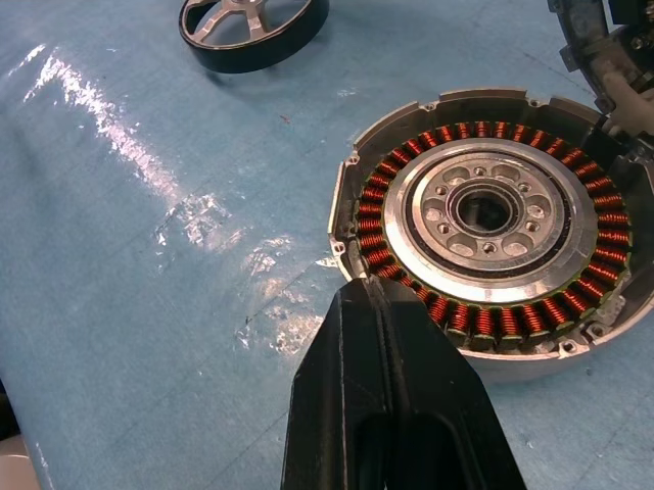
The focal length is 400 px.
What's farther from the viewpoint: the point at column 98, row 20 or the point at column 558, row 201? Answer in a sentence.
Out of the point at column 98, row 20 and the point at column 558, row 201, the one further from the camera is the point at column 98, row 20.

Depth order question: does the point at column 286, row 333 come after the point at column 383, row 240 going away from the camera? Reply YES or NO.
YES

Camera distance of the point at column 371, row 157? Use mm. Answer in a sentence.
From the look of it, the point at column 371, row 157 is 149 mm from the camera.

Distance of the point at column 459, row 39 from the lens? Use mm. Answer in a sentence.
Measured from the camera, the point at column 459, row 39 is 211 mm away.

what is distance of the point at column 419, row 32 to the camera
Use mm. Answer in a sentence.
The distance between the lens and the point at column 419, row 32 is 220 mm.

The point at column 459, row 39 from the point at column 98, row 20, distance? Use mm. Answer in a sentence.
In the real scene, the point at column 459, row 39 and the point at column 98, row 20 are separated by 265 mm, point to point.

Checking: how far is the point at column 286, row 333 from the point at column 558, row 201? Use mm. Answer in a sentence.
The straight-line distance between the point at column 286, row 333 and the point at column 558, row 201 is 103 mm.

